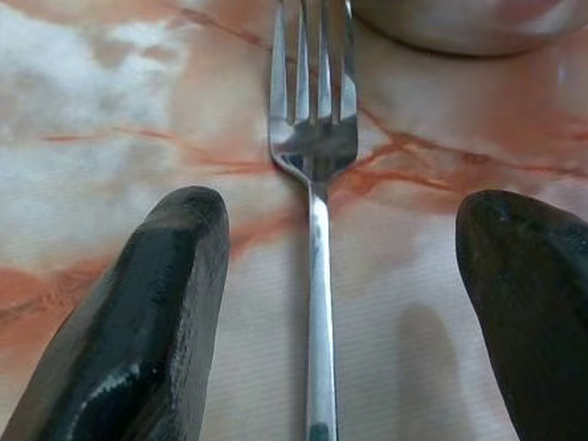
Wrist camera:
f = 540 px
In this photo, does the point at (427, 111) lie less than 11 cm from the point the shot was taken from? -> No.
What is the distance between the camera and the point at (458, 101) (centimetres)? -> About 15.8 cm.
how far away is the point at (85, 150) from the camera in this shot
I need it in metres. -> About 0.146 m.
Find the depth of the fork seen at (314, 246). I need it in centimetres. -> About 12.5 cm.
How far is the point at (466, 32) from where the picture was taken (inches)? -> About 5.6 in.
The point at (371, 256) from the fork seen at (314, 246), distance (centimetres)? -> About 1.4 cm.
